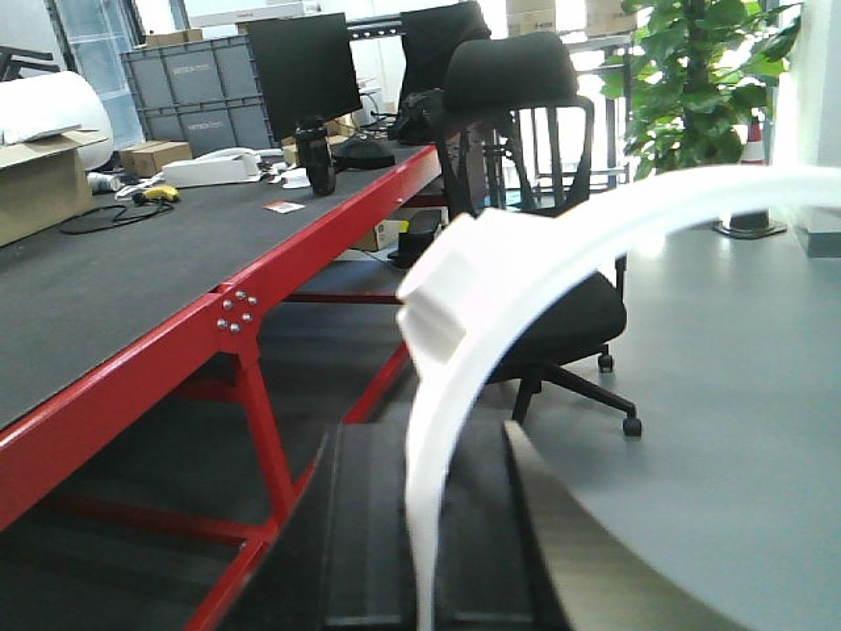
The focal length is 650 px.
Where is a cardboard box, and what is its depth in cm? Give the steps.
Location: (145, 158)
Endpoints: (124, 166), (188, 145)
Apparent size = sqrt((188 - 124)^2 + (166 - 145)^2) = 67 px
Physical size ≈ 22.1 cm
Distance = focal length * physical size / apparent size = 650 * 22.1 / 67 = 214.4 cm
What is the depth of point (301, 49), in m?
1.803
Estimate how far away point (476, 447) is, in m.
0.100
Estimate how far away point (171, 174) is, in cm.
198.2
